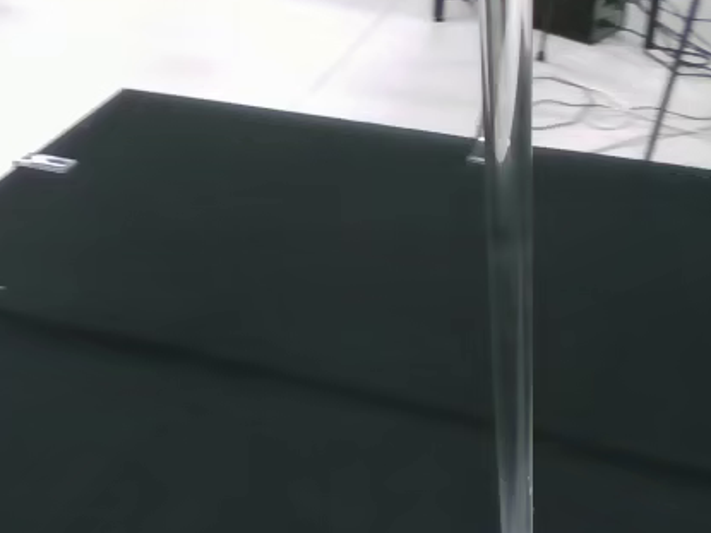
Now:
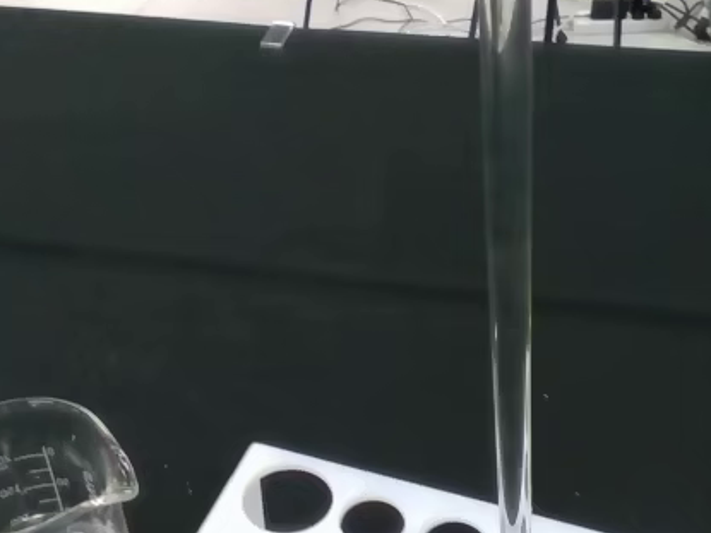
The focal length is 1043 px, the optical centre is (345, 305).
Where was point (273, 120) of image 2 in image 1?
[478, 245]
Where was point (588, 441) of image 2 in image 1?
out of view
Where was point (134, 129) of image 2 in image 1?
[338, 243]
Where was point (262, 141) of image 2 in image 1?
[467, 267]
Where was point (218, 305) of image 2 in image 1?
[419, 451]
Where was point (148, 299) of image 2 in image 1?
[347, 435]
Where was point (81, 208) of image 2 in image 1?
[284, 326]
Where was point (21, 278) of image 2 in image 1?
[223, 398]
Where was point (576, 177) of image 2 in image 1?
out of view
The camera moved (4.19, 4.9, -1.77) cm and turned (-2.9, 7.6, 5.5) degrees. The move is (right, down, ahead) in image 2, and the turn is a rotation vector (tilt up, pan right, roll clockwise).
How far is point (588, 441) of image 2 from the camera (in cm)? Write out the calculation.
Match in image 1: out of view, so can't triangulate
Depth by eye ≈ 49.8 cm
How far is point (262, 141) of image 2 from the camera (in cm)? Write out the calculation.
Match in image 1: (467, 267)
Lens distortion: small
With the camera's turn undone = (467, 267) rotated by (2.9, -7.6, -5.5) degrees = (322, 210)
Shift in y = 210 - 141 = 69 px
Pixels from centre = 210 - 305 = -95 px
Depth = (focal length × move down - pixels from centre × move ahead) / shift = (1043 × 4.9 - (-95) × (-1.77)) / 69 = (5110.7 - 168.15) / 69 = 4942.55 / 69 = 71.6 cm
